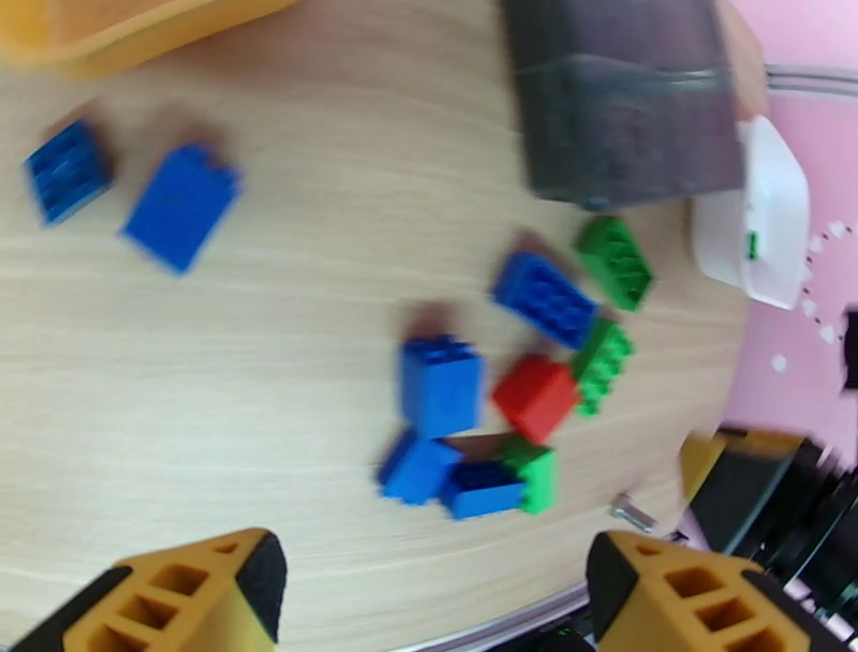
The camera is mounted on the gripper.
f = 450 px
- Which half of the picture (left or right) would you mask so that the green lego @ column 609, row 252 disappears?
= right
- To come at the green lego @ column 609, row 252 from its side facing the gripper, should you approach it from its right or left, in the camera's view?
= left
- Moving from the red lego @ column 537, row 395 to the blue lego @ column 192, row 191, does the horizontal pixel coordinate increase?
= no
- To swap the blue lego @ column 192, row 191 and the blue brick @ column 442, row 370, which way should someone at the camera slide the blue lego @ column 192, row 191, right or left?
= right
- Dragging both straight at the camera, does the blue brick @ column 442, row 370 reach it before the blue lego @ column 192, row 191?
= no
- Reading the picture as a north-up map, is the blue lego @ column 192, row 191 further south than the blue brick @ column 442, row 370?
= no
